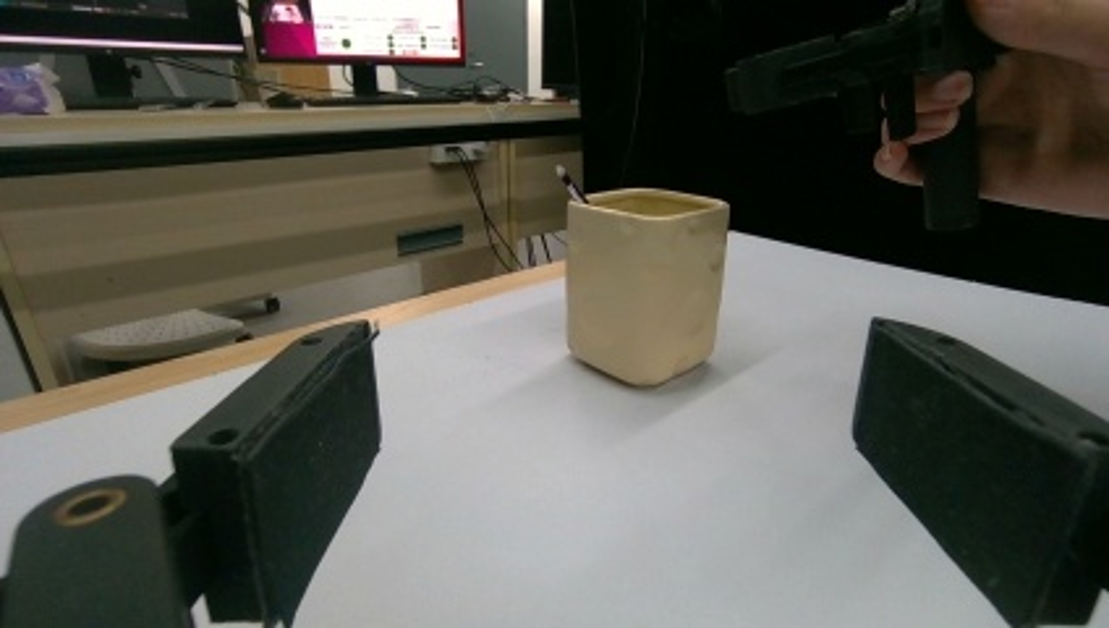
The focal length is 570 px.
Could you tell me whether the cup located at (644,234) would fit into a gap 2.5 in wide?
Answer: Nope
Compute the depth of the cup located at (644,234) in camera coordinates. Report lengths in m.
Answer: 0.313 m
